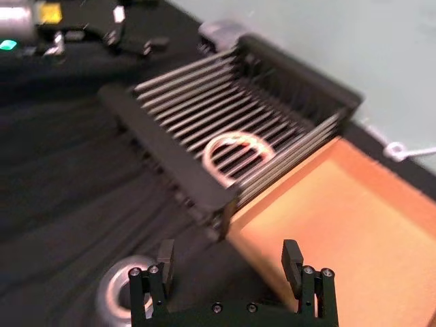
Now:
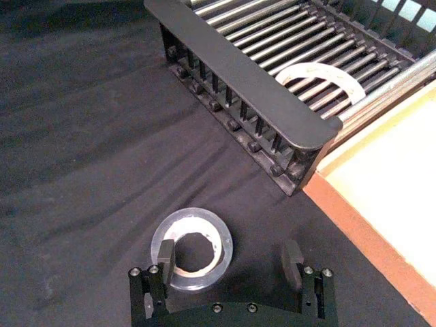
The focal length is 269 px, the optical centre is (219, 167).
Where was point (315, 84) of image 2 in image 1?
[238, 149]
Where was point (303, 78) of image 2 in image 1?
[228, 145]
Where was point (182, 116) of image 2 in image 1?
[130, 178]
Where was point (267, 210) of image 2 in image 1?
[197, 256]
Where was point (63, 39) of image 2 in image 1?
[27, 110]
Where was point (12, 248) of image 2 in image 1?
out of view
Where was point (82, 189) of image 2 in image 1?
[39, 246]
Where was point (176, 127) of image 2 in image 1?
[125, 187]
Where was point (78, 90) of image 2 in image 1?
[39, 156]
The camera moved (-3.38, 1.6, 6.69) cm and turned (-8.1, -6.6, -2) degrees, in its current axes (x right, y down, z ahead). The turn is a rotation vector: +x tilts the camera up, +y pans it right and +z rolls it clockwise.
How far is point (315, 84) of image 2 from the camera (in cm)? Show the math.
Match in image 1: (238, 149)
Lens distortion: small
With the camera's turn undone = (238, 149) rotated by (8.1, 6.6, 2) degrees = (272, 111)
Disparity in x = 272 − 315 = -43 px
Pixels from centre = 272 − 219 = 53 px
Depth = (focal length × move right − pixels from centre × move ahead) ÷ disparity = (269 × (-3.38) − 53 × 6.69) ÷ (-43) = (-909.22 − 354.57) ÷ (-43) = -1263.79 ÷ (-43) = 29.4 cm
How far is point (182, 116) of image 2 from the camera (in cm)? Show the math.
Match in image 1: (130, 178)
Lens distortion: small
With the camera's turn undone = (130, 178) rotated by (8.1, 6.6, 2) degrees = (163, 138)
Disparity in y = 138 − 116 = 22 px
Pixels from centre = 138 − 167 = -29 px
Depth = (focal length × move down − pixels from centre × move ahead) ÷ disparity = (269 × 1.6 − (-29) × 6.69) ÷ 22 = (430.4 − (-194.01)) ÷ 22 = 624.41 ÷ 22 = 28.4 cm
